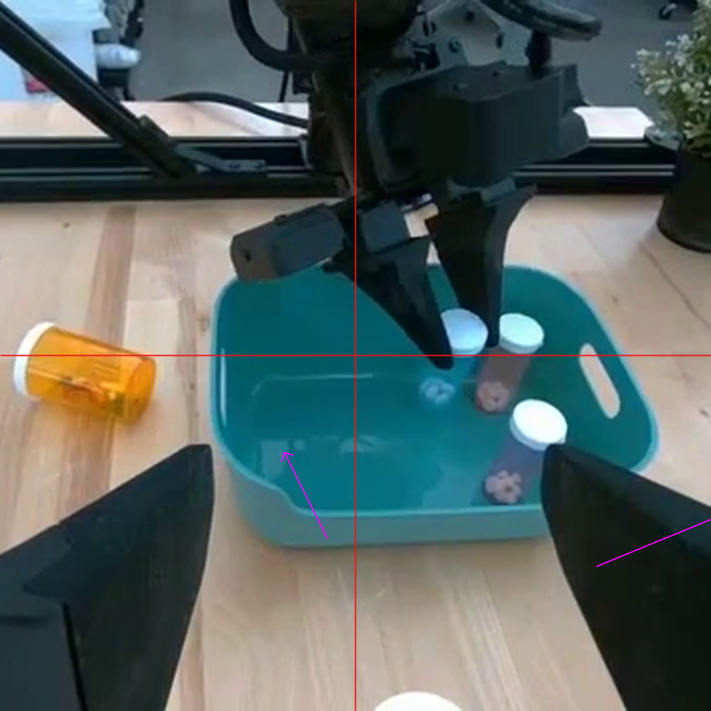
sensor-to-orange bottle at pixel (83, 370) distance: 35.0 cm
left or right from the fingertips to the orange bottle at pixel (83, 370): left
